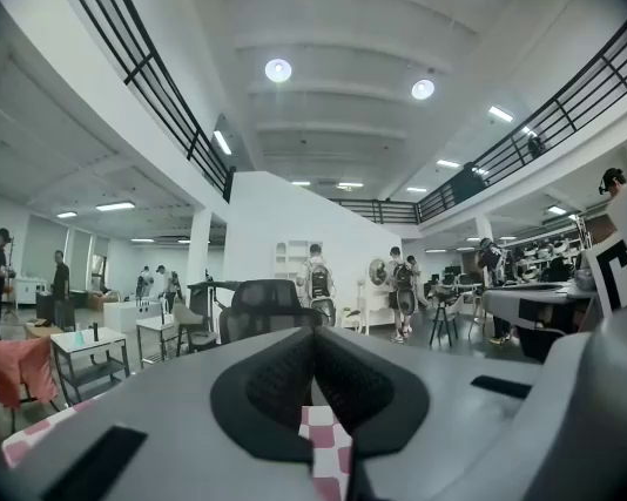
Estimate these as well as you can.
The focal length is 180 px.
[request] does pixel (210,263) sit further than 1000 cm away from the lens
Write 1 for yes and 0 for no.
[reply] 0
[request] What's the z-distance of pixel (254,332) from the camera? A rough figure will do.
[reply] approx. 82 cm
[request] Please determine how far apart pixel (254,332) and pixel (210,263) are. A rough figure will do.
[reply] approx. 568 cm
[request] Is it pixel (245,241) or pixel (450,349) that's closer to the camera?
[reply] pixel (450,349)
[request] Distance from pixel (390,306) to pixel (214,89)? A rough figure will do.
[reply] approx. 617 cm
